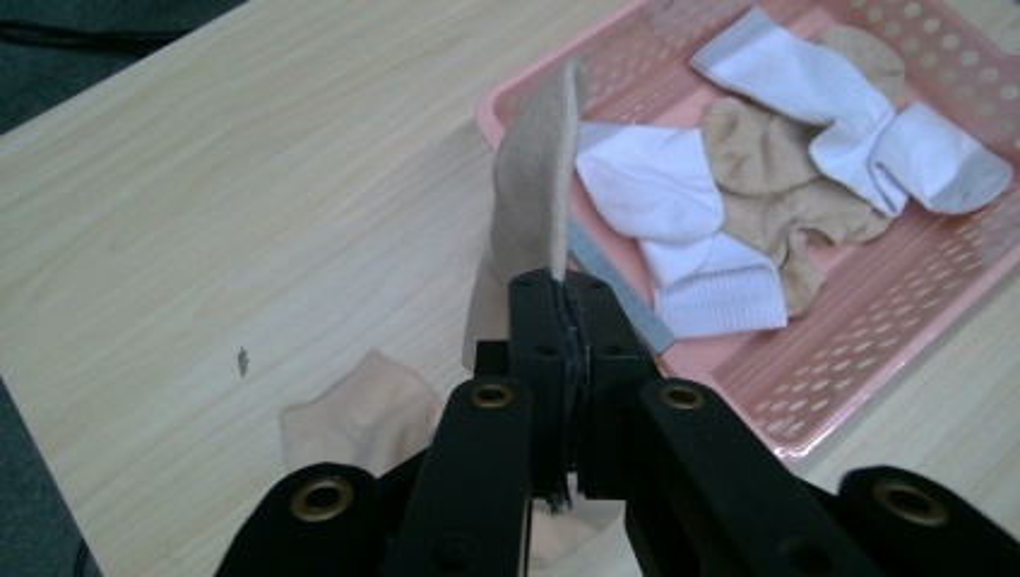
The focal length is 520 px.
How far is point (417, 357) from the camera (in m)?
0.297
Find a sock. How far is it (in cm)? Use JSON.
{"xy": [932, 164], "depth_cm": 32.1}
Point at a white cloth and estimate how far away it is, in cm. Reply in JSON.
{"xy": [643, 162], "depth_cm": 31.7}
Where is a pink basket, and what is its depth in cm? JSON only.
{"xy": [797, 376], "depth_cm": 27.8}
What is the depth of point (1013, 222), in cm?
25.8
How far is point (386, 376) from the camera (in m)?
0.294
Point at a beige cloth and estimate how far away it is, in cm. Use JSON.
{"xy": [792, 210], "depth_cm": 31.1}
